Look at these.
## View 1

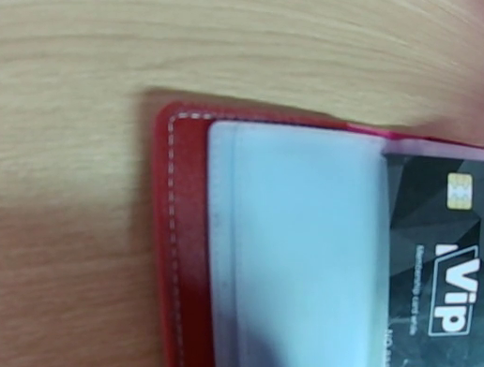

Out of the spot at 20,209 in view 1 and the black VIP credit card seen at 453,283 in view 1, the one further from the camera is the black VIP credit card seen at 453,283 in view 1.
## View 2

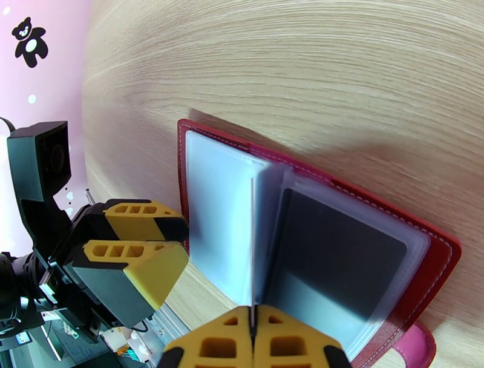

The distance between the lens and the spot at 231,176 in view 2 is 0.122 m.
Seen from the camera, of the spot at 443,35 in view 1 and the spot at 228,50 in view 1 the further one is the spot at 443,35 in view 1.
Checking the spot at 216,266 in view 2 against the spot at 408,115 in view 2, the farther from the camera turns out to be the spot at 216,266 in view 2.
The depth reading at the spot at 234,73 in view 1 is 0.101 m.
